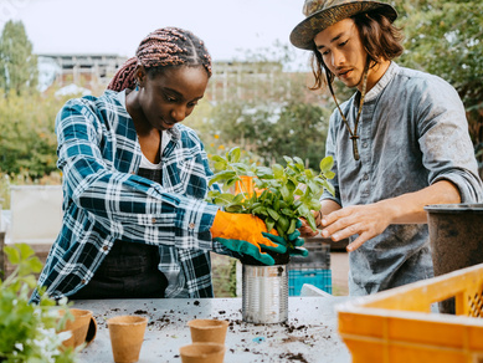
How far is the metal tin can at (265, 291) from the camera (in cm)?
136.8
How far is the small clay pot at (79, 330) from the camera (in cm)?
110.0
